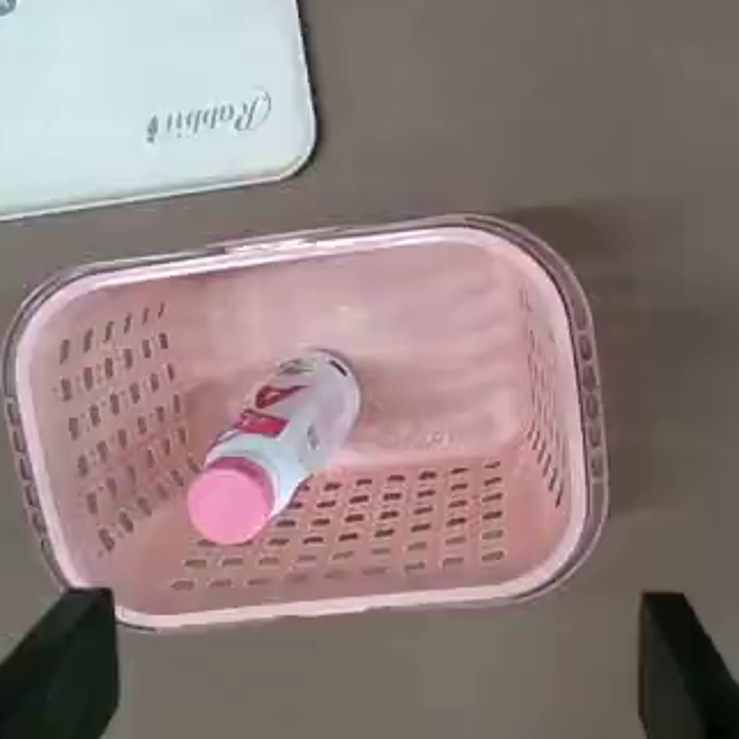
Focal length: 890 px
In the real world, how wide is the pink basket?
About 20cm
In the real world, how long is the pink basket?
About 30cm
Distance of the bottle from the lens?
About 49cm
